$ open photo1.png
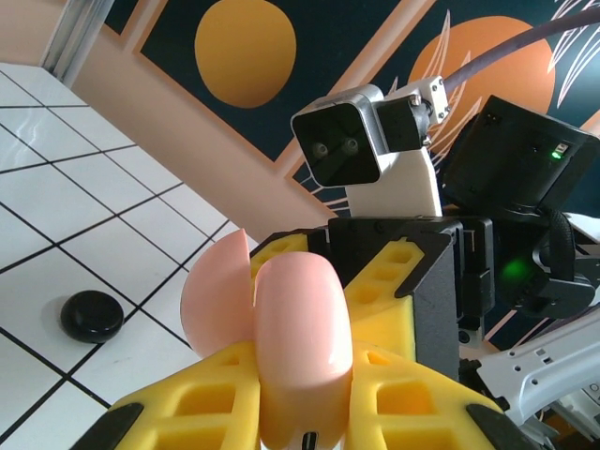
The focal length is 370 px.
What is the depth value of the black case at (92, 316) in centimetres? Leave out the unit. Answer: 30.6
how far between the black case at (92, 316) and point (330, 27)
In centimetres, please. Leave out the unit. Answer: 54.3
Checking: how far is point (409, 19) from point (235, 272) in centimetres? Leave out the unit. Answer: 62.3
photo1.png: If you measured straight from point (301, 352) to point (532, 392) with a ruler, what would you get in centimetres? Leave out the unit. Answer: 40.4
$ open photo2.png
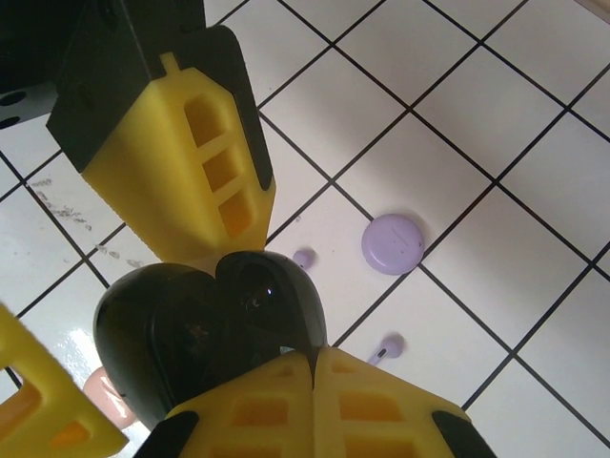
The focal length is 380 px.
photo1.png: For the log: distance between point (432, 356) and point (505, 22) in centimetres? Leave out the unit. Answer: 62.5
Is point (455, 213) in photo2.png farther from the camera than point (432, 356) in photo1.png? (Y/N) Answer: Y.
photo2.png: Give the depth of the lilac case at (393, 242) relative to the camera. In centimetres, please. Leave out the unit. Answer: 29.4
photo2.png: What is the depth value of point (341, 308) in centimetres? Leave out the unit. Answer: 30.3
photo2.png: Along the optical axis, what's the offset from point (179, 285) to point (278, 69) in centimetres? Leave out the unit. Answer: 28.4
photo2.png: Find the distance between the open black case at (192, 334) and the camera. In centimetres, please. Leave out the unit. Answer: 7.7
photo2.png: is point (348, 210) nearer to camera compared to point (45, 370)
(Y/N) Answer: N.
